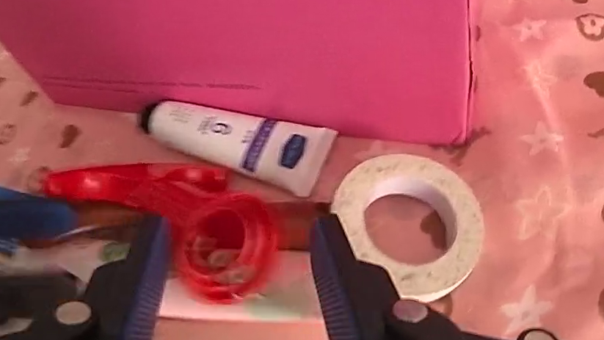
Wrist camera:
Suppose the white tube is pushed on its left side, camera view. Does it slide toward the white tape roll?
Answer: yes
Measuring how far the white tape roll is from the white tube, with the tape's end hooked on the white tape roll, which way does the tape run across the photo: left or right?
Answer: left
